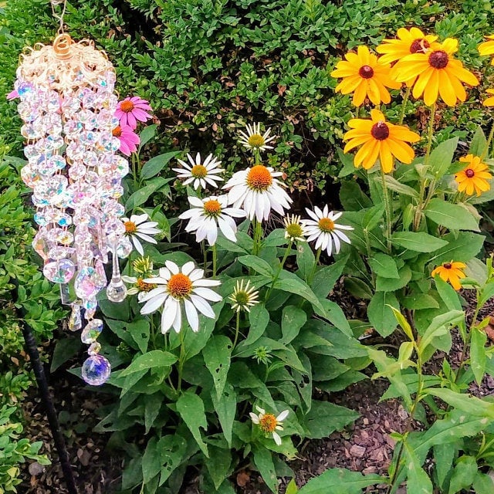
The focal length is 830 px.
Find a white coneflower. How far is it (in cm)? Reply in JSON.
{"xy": [181, 296], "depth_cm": 106.5}
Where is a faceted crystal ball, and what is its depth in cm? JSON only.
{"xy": [96, 370], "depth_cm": 101.1}
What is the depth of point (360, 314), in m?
1.617
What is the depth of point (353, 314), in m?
1.610
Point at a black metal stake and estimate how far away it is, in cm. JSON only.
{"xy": [49, 407], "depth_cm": 111.4}
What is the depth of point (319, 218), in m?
1.279
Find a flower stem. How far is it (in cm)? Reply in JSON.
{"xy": [423, 179], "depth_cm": 132.2}
